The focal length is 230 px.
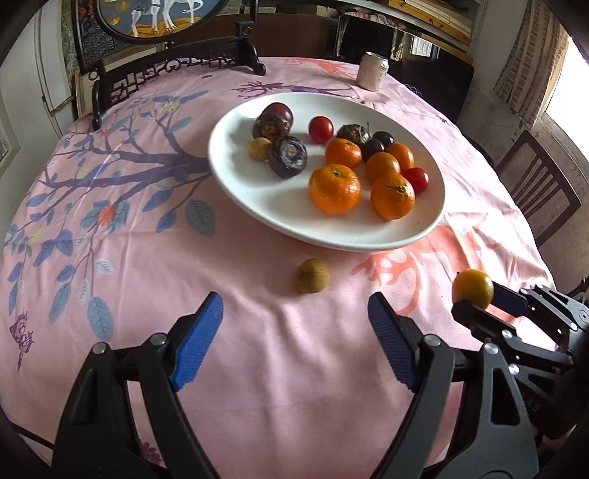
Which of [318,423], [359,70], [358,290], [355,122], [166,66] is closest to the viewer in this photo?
[318,423]

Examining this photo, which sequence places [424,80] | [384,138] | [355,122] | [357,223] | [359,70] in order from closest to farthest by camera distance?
[357,223]
[384,138]
[355,122]
[359,70]
[424,80]

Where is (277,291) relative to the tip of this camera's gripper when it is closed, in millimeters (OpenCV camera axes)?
(-12, 7, 29)

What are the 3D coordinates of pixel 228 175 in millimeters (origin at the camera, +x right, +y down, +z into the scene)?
(-57, -51, 188)

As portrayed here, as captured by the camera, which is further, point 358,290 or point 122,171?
point 122,171

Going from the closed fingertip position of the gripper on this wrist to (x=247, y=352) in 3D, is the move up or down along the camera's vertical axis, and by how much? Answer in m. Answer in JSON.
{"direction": "down", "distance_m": 0.043}

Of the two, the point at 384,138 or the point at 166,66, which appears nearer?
the point at 384,138

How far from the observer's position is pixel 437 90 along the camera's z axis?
1172 millimetres

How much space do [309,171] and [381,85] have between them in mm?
394

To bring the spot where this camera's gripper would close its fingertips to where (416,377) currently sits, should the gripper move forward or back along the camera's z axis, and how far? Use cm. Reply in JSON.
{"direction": "back", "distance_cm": 7.2}

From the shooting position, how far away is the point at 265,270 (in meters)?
0.168

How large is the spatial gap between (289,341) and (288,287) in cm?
4.0

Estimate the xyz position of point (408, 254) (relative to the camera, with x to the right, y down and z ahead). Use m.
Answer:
(0.106, 0.019, 0.190)

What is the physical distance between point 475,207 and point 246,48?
0.554 metres

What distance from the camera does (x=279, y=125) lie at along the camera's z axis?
0.708ft

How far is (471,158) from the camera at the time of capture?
309 millimetres

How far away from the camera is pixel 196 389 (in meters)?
0.112

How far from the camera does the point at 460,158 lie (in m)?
0.304

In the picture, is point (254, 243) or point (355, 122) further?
point (355, 122)

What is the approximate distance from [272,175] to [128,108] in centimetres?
36.9

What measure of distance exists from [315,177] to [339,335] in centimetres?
12.2

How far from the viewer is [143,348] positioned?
6.3cm

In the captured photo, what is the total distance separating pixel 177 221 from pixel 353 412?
0.206 metres

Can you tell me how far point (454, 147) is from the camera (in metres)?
0.324

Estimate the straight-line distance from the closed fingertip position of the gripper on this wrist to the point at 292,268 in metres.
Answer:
0.041

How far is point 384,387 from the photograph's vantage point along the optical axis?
0.408 feet

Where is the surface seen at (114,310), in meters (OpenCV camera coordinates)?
(-0.141, 0.060, 0.129)
